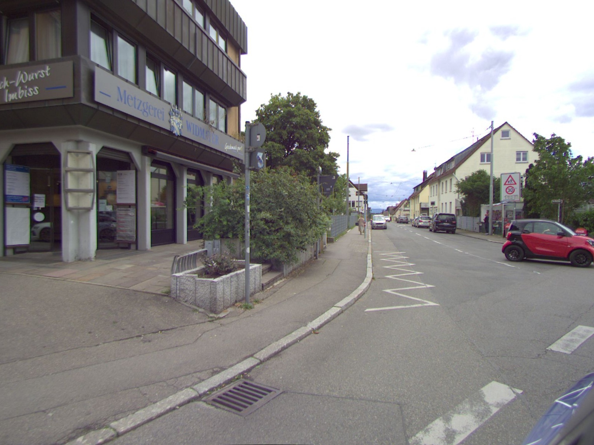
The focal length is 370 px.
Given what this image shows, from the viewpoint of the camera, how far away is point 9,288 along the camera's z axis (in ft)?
17.4

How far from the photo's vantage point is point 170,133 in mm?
9727

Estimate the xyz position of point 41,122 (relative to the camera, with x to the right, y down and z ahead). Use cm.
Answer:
(-525, -197, 718)

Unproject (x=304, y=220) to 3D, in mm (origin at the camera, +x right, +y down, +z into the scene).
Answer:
(207, -46, 10999)

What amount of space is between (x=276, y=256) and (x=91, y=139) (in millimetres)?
4759

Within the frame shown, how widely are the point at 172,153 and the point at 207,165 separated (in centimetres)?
172

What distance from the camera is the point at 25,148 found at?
7.77 m

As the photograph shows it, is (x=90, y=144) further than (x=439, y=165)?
No

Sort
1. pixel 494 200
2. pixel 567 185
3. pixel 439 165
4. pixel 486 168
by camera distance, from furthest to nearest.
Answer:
pixel 439 165 > pixel 486 168 > pixel 494 200 > pixel 567 185

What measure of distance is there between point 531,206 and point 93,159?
29.3 m

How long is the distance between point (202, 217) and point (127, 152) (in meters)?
2.48

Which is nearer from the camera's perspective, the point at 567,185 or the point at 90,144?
the point at 90,144

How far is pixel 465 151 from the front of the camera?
49.6 metres

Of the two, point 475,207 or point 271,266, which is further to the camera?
point 475,207

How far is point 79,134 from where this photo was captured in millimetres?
7320

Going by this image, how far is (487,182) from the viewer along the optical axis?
35041mm

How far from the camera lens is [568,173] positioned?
81.2ft

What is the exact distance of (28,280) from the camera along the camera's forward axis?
5.77 m

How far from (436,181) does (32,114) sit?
61698 millimetres

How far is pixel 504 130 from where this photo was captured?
147 feet

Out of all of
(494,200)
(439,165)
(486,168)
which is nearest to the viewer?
(494,200)

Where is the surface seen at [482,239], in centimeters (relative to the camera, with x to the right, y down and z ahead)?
(1204, 109, 2505)

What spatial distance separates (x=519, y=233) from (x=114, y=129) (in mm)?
13808
